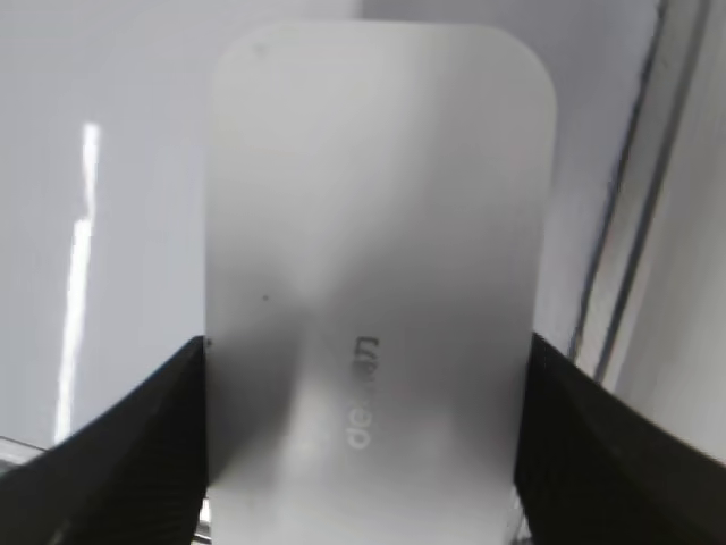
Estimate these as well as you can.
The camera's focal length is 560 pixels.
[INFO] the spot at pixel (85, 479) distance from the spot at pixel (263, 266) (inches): 1.7
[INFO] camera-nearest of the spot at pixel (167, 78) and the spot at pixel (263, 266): spot at pixel (263, 266)
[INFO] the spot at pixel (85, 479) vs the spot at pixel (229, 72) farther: spot at pixel (229, 72)
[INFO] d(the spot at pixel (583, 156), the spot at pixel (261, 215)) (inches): 5.2
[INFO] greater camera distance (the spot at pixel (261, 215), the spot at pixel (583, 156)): spot at pixel (583, 156)
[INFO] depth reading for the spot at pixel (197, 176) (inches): 8.3
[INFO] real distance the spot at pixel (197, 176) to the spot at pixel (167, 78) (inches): 1.4
